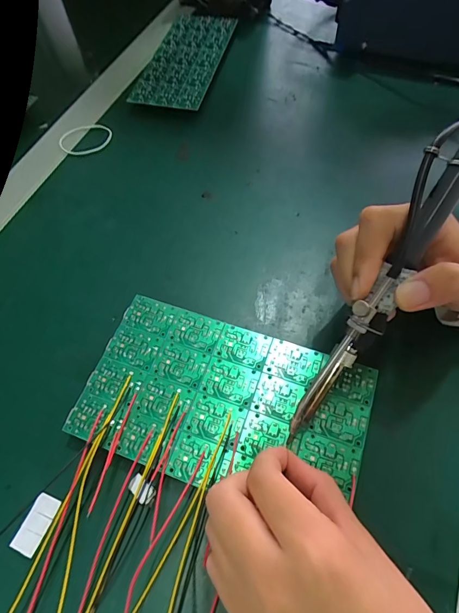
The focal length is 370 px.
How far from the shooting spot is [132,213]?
0.335 metres

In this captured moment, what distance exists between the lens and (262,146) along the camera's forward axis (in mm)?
362

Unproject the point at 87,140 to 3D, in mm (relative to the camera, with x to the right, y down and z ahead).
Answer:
(-144, -168, 378)

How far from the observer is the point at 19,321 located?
0.922 feet

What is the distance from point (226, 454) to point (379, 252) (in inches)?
5.62

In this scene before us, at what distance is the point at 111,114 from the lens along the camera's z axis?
381 mm

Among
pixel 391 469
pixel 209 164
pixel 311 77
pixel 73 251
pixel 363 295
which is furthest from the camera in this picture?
pixel 311 77

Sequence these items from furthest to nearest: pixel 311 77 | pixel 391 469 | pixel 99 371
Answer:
pixel 311 77
pixel 99 371
pixel 391 469

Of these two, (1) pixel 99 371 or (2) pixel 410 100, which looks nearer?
(1) pixel 99 371

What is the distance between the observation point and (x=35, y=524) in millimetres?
218

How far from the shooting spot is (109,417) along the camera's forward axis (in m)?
0.233

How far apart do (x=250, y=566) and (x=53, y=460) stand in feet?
0.497

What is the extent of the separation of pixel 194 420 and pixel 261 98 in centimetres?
32.9

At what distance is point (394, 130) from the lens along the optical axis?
14.33 inches

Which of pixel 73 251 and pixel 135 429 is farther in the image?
pixel 73 251

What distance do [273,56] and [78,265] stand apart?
1.078 ft

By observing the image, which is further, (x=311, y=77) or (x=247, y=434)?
(x=311, y=77)

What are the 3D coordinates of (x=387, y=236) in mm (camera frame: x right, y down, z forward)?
(81, -36, 191)

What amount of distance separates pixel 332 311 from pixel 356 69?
28.9cm

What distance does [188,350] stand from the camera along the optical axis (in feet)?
0.828

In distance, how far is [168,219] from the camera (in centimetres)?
33.0

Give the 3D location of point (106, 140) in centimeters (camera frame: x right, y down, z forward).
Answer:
(-12.4, -16.8, 37.6)

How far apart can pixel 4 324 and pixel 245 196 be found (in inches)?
8.79
